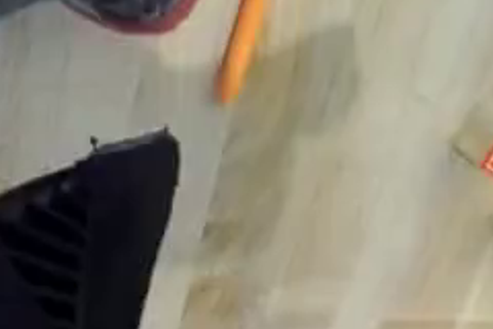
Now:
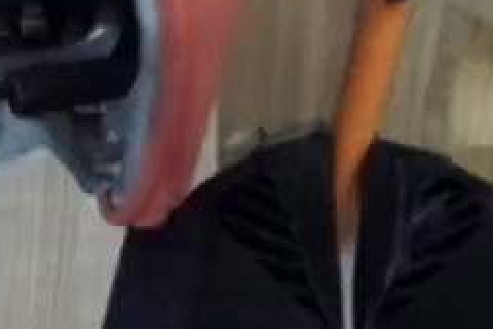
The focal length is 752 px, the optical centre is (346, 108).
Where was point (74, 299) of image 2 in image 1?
[21, 107]
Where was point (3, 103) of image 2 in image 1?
out of view
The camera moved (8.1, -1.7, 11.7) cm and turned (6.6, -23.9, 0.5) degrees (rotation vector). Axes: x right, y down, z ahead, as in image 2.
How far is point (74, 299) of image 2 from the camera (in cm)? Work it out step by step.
In image 1: (21, 107)
Lens distortion: small
Corrected for the turn = (21, 107) rotated by (-6.6, 23.9, -0.5) degrees = (353, 193)
Shift in x = 353 − 74 = 279 px
Pixels from centre = 353 − 346 = 7 px
Depth = (focal length × move right − pixels from centre × move ahead) / shift = (752 × 8.1 − 7 × 11.7) / 279 = (6091.2 − 81.9) / 279 = 6009.3 / 279 = 21.5 cm
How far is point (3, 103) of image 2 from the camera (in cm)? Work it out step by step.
In image 1: out of view, so can't triangulate
Estimated depth ≈ 16.7 cm
